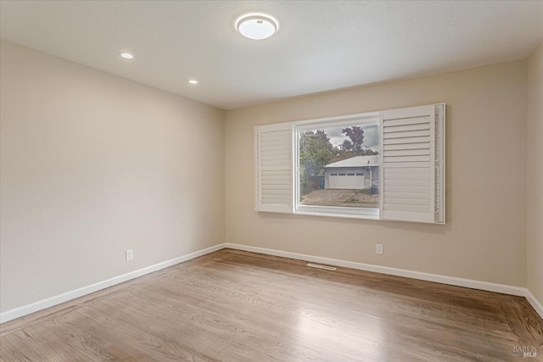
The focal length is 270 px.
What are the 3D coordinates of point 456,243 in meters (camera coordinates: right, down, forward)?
(2.12, 0.72, 3.06)

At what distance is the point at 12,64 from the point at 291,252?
12.7 feet

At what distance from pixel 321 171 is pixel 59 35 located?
334 cm

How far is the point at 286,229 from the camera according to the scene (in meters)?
4.25

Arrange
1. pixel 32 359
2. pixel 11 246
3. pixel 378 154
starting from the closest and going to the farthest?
pixel 32 359, pixel 11 246, pixel 378 154

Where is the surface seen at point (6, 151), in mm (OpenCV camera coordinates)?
(-2344, -263, 2357)

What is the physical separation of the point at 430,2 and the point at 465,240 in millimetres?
2486

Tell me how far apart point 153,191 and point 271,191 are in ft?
5.75

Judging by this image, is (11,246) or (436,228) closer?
(11,246)

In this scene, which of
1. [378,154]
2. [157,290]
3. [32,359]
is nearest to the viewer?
[32,359]

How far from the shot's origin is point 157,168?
3.67 m

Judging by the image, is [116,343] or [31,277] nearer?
[116,343]

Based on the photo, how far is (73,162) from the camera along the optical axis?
9.17 feet

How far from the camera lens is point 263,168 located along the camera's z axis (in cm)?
441

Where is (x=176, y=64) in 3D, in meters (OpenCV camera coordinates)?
(-1.02, -1.26, 2.88)

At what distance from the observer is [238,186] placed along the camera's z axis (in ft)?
15.5

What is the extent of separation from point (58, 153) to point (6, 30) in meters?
1.07

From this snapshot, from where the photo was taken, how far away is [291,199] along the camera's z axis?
415cm

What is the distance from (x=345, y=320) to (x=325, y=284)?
0.79 m

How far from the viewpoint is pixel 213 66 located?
294cm

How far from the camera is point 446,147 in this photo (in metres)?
3.08

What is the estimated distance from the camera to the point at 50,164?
263cm
